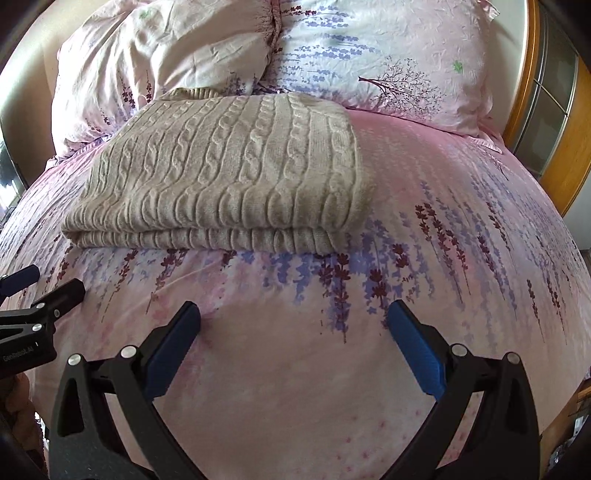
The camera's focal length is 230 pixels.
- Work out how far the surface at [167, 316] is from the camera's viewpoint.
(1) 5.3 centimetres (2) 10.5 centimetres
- 2
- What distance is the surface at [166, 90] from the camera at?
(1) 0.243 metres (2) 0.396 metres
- 1
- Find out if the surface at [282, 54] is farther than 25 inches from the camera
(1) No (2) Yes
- 1
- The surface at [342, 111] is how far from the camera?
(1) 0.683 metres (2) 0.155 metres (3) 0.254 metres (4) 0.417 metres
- 2
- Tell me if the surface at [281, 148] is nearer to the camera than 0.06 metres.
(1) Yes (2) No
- 2
